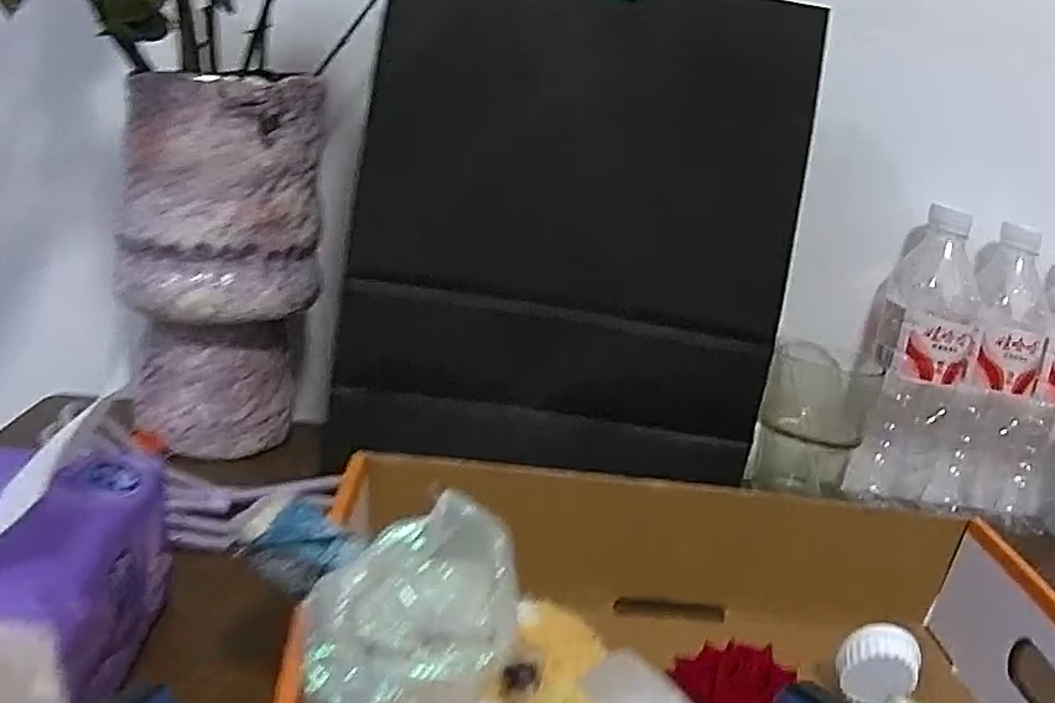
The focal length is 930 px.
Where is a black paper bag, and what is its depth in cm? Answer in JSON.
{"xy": [580, 189], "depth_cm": 50.5}
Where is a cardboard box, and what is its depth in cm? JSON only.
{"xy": [669, 569], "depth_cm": 45.9}
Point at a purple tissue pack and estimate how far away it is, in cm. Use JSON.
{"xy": [42, 630], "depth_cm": 28.3}
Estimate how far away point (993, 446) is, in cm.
61.8
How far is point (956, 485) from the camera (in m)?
0.641
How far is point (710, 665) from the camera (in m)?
0.377
